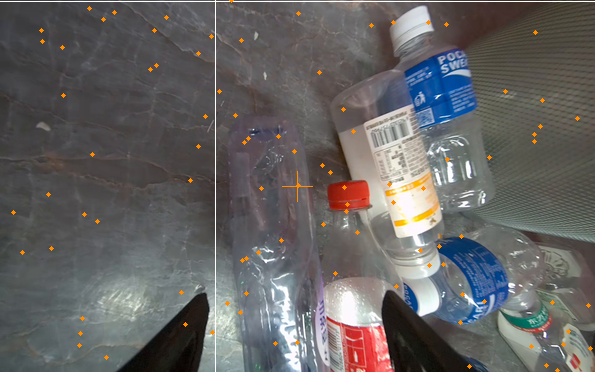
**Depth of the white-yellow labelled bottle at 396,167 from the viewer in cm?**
It's roughly 14.6 centimeters from the lens.

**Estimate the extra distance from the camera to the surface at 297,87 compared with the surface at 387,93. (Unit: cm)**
Close to 3.5 centimeters.

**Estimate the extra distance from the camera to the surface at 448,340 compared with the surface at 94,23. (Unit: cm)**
Looks like 11.6 centimeters.

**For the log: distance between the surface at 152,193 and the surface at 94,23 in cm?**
approx 10.1 centimeters

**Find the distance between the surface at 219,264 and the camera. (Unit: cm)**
15.1 centimeters from the camera.

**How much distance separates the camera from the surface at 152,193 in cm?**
The depth is 13.7 centimeters.

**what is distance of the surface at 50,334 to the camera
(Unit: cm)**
The camera is 11.7 centimeters from the surface at 50,334.

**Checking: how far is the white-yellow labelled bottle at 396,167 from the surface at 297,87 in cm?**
Estimated: 10.0 centimeters.

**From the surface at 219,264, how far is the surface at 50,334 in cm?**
Approximately 9.2 centimeters.

